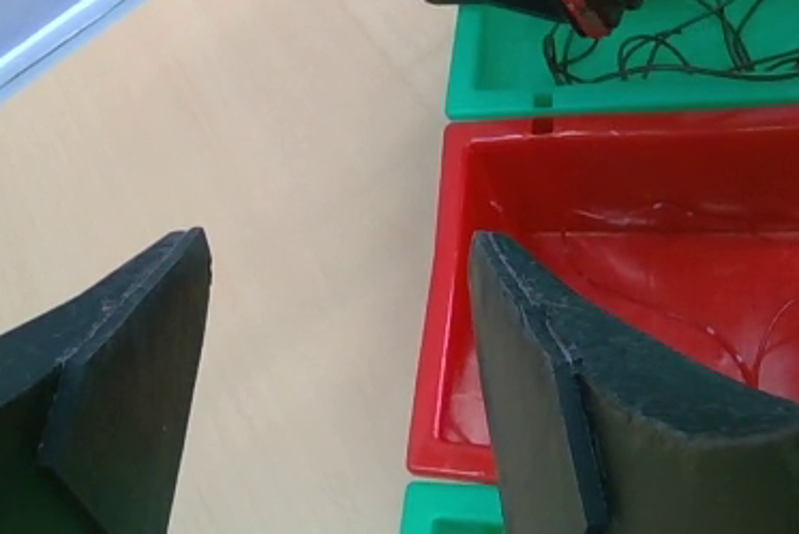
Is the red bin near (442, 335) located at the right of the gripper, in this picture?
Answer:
yes
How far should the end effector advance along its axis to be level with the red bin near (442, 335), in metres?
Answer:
0.043 metres
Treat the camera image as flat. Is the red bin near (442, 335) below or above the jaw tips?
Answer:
below
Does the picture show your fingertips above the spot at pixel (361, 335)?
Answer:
yes
